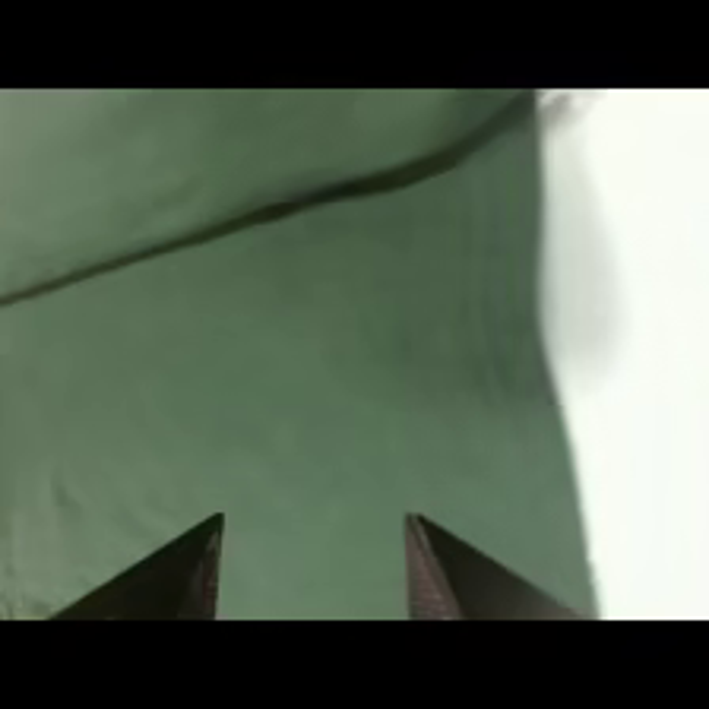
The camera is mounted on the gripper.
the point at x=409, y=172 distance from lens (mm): 206
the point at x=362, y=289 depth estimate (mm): 230
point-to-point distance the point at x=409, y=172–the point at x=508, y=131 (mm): 30
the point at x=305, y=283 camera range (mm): 242
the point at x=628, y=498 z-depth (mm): 199
